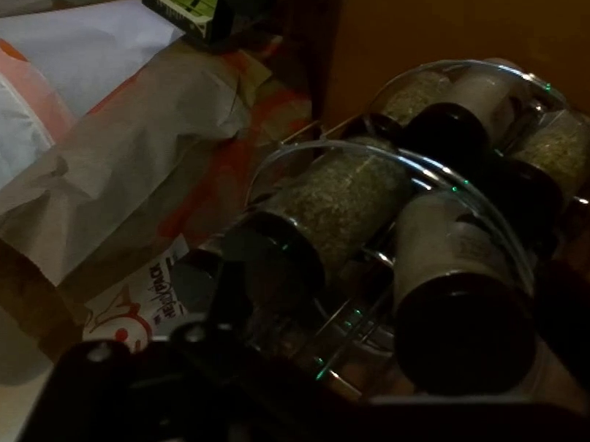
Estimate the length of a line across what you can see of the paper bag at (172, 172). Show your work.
True size ~ 27.0 cm
Endpoints: (11, 314), (294, 67)
Apparent size = sqrt((294 - 11)**2 + (314 - 67)**2) = 376 px
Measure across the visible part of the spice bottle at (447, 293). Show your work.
True size ~ 3.9 cm
Endpoints: (393, 295), (518, 291)
Apparent size = sqrt((518 - 393)**2 + (295 - 291)**2) = 125 px
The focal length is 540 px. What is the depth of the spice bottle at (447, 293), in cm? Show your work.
Distance from the camera = focal length * true size / apparent size = 540 * 3.9 / 125 = 16.8 cm
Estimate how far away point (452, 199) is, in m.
0.23
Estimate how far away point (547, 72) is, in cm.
33.9
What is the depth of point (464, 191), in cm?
24.1
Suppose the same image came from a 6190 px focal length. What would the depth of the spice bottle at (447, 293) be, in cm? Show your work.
Distance from the camera = focal length * true size / apparent size = 6190 * 3.9 / 125 = 193.1 cm
